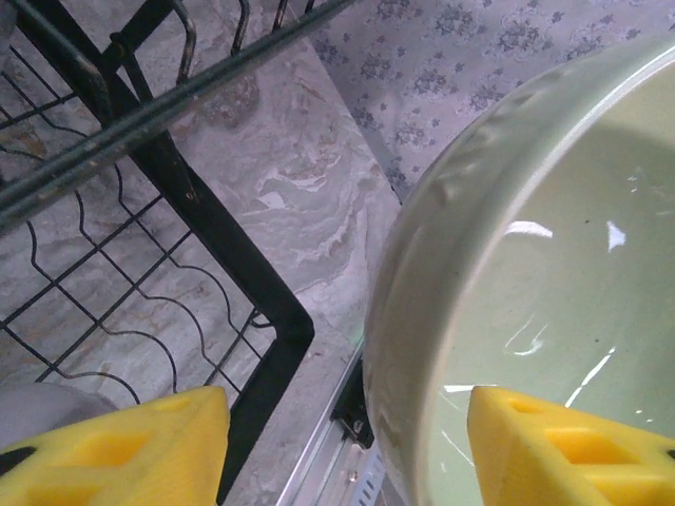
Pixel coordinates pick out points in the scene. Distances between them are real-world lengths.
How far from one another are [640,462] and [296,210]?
434 millimetres

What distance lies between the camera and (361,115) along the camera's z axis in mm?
683

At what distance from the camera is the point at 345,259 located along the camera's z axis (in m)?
0.526

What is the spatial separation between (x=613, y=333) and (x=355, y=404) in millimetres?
365

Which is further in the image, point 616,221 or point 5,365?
point 5,365

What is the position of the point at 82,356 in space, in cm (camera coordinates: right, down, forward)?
(-17.9, 7.1, 28.2)

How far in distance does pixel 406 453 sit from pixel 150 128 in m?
0.084

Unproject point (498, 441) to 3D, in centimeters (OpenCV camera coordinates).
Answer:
(2.9, 3.5, 7.7)

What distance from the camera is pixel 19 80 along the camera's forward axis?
0.940ft

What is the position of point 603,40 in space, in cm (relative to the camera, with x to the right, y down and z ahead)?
(31.5, -25.7, 49.4)

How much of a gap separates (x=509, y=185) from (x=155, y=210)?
0.335 meters

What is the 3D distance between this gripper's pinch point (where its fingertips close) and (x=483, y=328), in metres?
0.056

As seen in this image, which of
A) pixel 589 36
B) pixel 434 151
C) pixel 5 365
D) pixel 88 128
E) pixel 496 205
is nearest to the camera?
pixel 496 205

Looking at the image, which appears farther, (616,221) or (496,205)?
(616,221)

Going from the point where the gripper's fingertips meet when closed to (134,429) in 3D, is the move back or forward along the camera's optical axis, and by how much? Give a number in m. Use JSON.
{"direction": "back", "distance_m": 0.022}

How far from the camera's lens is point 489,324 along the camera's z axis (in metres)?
0.129

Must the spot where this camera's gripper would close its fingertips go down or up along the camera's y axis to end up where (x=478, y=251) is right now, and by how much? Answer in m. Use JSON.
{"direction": "up", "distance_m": 0.035}

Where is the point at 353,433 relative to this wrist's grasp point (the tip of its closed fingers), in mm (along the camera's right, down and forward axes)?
(11, 165, 365)

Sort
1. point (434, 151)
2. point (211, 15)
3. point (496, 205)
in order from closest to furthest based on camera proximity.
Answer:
point (496, 205) < point (211, 15) < point (434, 151)

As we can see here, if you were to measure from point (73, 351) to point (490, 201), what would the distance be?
305 mm

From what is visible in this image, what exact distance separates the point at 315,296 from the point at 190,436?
399 mm

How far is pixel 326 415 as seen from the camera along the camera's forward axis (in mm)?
445

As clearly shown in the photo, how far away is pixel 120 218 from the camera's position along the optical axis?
32.1cm

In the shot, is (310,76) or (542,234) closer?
(542,234)

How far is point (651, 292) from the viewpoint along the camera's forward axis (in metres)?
0.141

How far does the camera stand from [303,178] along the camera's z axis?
49.6 cm

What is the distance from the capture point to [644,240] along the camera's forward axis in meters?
0.132
